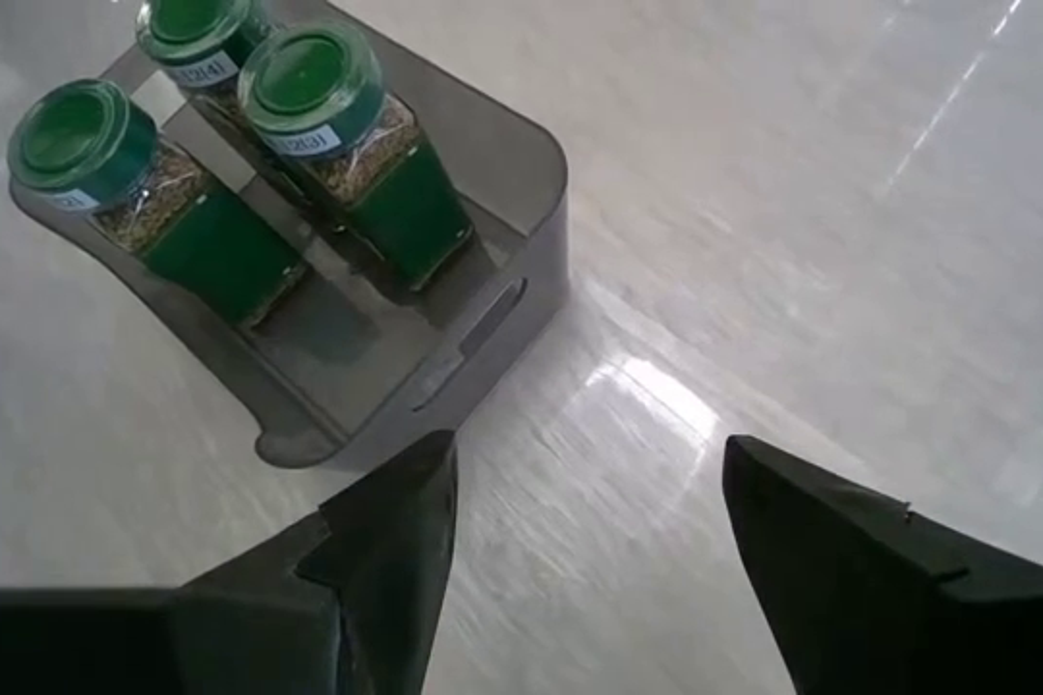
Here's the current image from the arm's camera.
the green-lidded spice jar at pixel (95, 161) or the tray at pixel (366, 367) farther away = The tray.
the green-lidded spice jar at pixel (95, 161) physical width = 1.6 inches.
